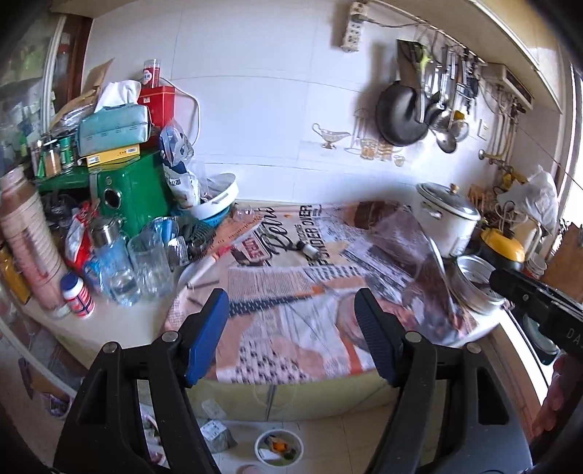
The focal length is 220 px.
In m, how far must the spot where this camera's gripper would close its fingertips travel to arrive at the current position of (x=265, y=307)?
0.321

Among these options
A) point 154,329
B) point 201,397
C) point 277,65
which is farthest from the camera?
point 277,65

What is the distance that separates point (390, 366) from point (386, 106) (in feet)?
2.275

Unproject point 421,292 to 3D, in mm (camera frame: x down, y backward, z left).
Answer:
(154, -501, -342)

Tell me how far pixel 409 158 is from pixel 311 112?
1.309 feet

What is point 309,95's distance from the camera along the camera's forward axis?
22.75 inches

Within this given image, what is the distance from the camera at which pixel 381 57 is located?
1.654 feet

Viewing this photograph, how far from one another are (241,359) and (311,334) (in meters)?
0.137

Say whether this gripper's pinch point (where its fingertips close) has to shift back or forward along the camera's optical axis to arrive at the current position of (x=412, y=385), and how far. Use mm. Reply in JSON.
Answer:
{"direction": "back", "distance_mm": 82}

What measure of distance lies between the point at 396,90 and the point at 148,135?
694 millimetres

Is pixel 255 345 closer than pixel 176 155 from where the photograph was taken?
Yes

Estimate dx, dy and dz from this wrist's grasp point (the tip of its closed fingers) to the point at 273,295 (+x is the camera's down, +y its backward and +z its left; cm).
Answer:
(9.3, -32.9, 3.8)

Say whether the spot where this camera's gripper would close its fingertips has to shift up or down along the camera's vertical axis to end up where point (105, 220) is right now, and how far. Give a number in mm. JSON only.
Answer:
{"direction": "up", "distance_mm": 59}

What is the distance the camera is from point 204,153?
636mm

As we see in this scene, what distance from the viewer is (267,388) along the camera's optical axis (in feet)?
1.310

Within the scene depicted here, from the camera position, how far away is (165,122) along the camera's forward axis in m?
0.506

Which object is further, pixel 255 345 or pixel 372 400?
pixel 372 400

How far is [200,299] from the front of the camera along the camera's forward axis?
0.418m

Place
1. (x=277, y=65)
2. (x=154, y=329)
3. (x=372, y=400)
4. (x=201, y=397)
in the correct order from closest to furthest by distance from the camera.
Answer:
(x=154, y=329) → (x=201, y=397) → (x=277, y=65) → (x=372, y=400)

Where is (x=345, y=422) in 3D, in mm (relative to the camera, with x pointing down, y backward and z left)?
(874, -742, -255)

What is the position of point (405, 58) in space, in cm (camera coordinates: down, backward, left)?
(-52.8, -44.9, -34.3)

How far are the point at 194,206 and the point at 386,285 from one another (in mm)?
532

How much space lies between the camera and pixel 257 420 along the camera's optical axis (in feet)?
2.258

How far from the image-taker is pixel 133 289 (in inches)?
14.47

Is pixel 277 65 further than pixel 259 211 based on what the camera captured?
No

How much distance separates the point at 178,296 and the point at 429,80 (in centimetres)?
92.6

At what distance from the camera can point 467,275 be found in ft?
1.819
